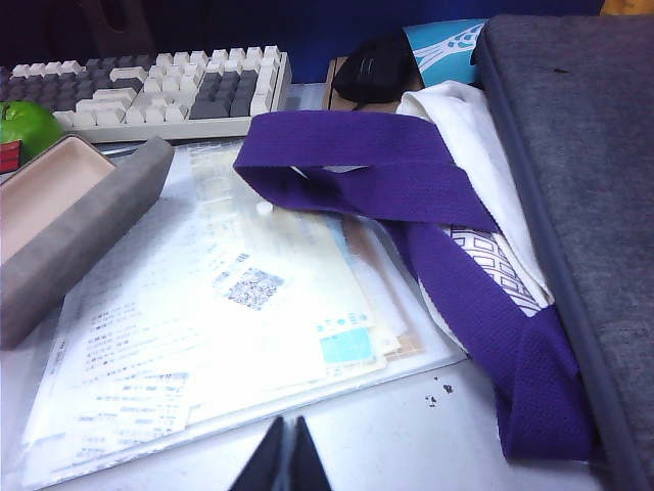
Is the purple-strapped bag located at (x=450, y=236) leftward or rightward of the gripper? right
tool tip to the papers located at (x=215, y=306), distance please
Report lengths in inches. 7.3
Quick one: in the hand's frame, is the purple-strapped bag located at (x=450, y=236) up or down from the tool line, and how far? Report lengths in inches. down by 1.7
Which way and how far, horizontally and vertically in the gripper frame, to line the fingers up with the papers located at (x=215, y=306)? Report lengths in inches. left by 2.5; down by 3.6
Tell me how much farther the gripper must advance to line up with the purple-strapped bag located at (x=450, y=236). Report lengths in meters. 0.151
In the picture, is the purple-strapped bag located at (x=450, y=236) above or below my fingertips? above
